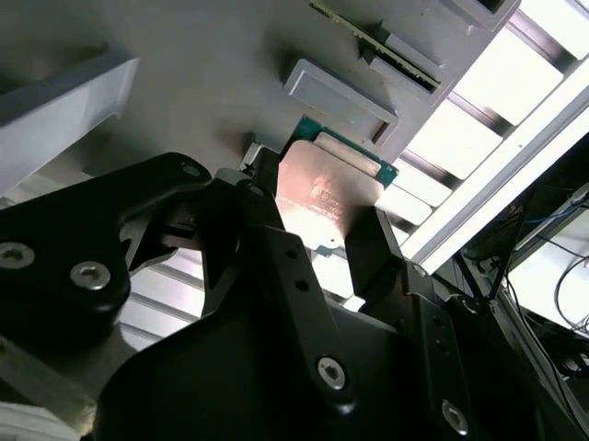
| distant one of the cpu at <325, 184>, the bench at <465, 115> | bench |
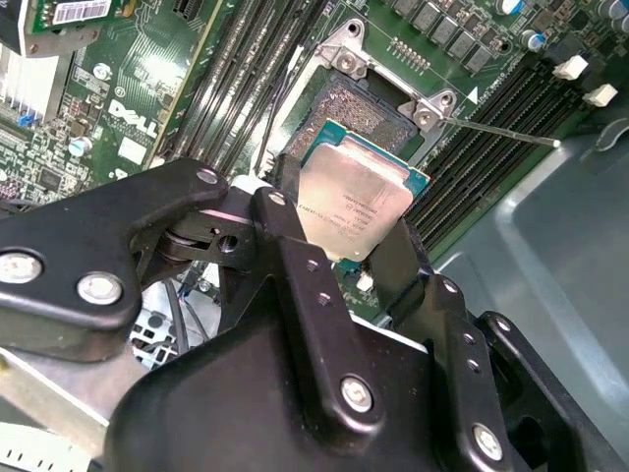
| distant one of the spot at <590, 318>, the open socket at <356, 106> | open socket at <356, 106> |
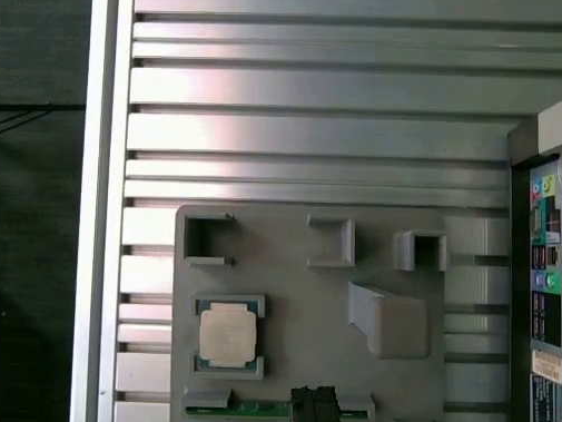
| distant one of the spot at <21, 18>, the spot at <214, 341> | spot at <21, 18> |
